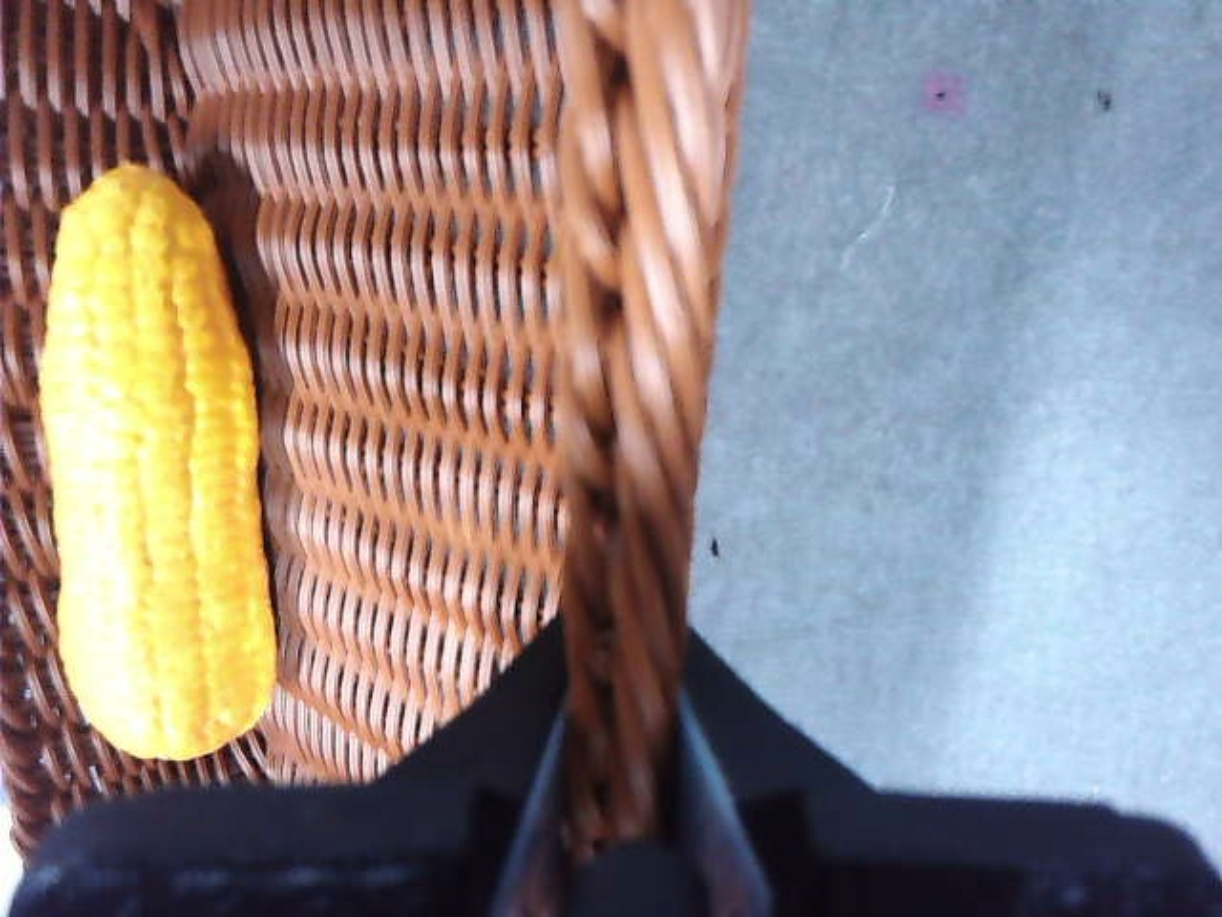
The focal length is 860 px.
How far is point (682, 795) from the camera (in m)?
0.083
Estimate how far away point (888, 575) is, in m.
0.247
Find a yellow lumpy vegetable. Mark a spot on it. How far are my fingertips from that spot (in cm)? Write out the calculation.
Where the fingertips would meet: pixel (625, 622), depth ≈ 13.4 cm
Yellow lumpy vegetable: pixel (167, 631), depth ≈ 18.7 cm
Ahead = object depth − fingertip depth = 18.7 − 13.4 = 5.3 cm
Right of the fingertips ≈ -9.9 cm
Down from the fingertips ≈ 1.2 cm
Distance = √(ahead² + right² + down²) = √(5.3² + (-9.9)² + 1.2²) = 11.3 cm
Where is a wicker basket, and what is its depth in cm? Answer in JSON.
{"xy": [482, 444], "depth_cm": 16.4}
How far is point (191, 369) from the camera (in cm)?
18.3
